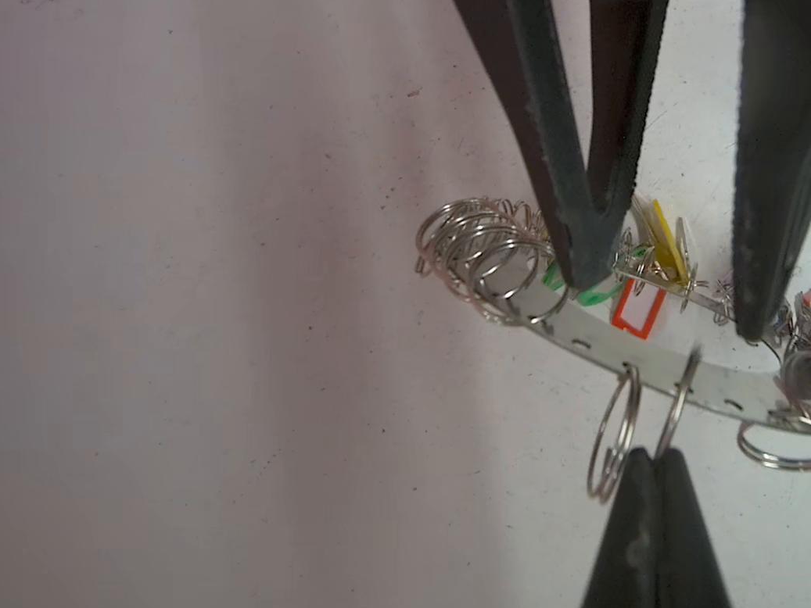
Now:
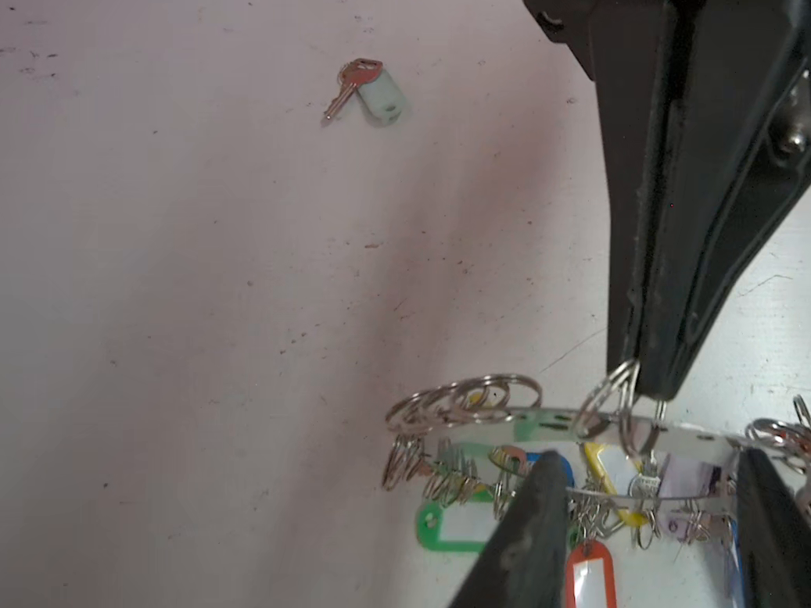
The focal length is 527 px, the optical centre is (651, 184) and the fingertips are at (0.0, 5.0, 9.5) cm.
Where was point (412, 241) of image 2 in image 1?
[448, 79]
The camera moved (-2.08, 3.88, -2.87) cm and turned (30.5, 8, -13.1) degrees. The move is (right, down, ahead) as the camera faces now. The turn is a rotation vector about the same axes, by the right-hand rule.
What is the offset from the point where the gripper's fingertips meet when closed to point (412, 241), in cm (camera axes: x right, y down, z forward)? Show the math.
Match in image 1: (448, 79)
Lens distortion: small, but non-square pixels can throw off triangulation
Estimated depth ≈ 30.9 cm
Right of the camera ≈ -14.0 cm
Down from the camera ≈ 3.1 cm
From the fingertips = (right, down, depth) - fingertips = (-14.0, 3.1, 30.9) - (0.0, 5.0, 9.5) = (-14.0, -1.9, 21.4) cm
Between the fingers? no
